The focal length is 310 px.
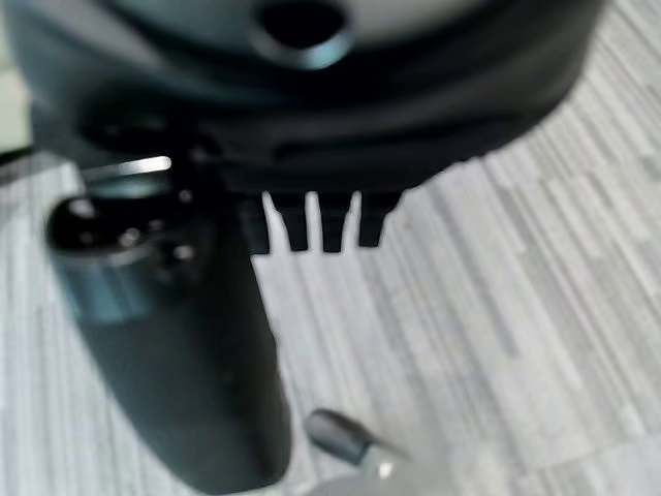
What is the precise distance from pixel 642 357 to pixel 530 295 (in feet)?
0.78

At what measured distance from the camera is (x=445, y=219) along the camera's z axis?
716mm

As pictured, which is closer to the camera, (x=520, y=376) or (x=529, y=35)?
(x=529, y=35)

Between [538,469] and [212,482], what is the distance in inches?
27.84

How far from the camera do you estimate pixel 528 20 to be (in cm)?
4.5

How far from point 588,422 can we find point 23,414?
3.681 feet

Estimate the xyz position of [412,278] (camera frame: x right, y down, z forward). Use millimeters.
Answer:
(180, 43, 674)

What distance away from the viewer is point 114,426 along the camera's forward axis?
605mm

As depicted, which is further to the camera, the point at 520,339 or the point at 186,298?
the point at 520,339

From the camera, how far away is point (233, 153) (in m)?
0.06

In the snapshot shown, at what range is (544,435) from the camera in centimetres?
59.4

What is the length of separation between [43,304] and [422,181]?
89.4 centimetres

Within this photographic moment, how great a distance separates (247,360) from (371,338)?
0.57 metres

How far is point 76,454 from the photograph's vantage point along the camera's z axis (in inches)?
23.47

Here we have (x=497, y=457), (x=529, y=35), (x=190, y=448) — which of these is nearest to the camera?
(x=529, y=35)

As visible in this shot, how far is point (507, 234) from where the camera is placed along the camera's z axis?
70.6 centimetres

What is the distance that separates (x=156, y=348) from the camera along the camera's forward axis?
0.226 ft

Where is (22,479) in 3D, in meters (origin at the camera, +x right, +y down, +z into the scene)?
(-0.598, 0.430, 0.587)

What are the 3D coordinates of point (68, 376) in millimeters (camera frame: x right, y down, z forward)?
(-535, 242, 638)

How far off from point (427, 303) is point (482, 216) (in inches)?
9.83

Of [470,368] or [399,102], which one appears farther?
[470,368]

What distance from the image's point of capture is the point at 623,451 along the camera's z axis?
0.58 meters

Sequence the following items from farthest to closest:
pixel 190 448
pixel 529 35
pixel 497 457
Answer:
pixel 497 457 → pixel 190 448 → pixel 529 35
